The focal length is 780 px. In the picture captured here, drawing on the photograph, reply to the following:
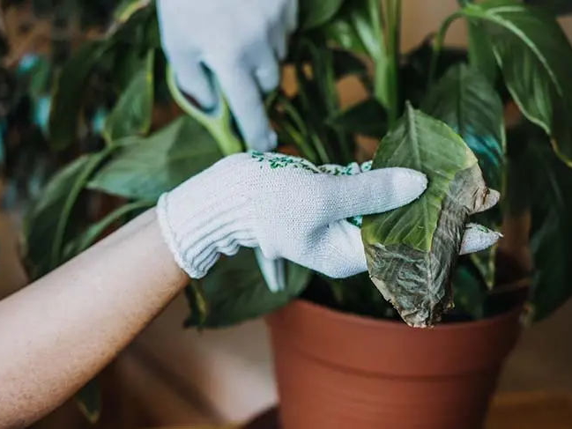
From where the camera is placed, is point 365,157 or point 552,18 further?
point 365,157

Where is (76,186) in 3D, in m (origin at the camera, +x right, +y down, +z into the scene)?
(-0.21, -0.03, 0.79)

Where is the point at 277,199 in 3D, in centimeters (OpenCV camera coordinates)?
(-1, -1, 50)

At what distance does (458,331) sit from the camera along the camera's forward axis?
2.19ft

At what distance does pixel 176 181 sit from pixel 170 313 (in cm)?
82

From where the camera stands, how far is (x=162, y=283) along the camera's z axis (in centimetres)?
58

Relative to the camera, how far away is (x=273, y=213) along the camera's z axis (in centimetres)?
50

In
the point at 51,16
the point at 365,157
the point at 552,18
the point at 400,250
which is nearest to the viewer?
the point at 400,250

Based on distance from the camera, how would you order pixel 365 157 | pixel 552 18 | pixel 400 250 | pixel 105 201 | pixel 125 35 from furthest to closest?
1. pixel 105 201
2. pixel 365 157
3. pixel 125 35
4. pixel 552 18
5. pixel 400 250

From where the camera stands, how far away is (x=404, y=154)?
0.54 meters

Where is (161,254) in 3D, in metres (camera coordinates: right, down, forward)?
(-0.09, 0.03, 0.57)

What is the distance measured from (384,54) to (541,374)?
759mm

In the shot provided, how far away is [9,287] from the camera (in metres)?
1.47

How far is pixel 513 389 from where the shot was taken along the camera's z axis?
1.25 metres

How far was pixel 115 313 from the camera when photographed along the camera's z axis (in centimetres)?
57

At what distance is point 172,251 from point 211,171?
0.22 ft

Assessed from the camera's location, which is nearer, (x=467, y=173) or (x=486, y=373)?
(x=467, y=173)

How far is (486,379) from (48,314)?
410mm

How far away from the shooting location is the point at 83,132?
3.92 feet

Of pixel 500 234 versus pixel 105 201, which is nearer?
pixel 500 234

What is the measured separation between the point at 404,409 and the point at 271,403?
2.07ft

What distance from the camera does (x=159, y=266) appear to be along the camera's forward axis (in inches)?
22.4

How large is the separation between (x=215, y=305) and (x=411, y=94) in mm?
289
